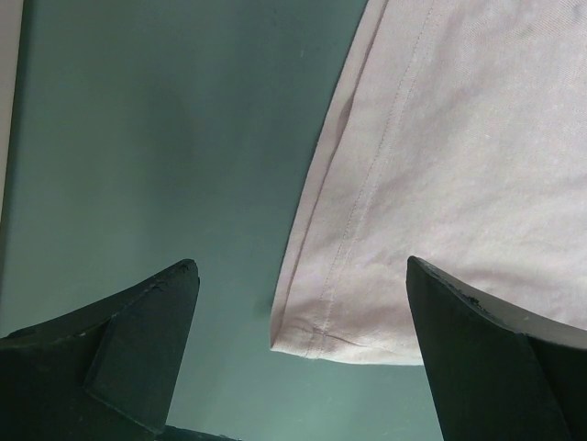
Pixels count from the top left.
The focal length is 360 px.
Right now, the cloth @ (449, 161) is 10 cm from the gripper tips.
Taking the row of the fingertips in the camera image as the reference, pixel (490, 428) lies below it.
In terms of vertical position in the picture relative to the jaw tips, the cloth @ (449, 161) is further up.
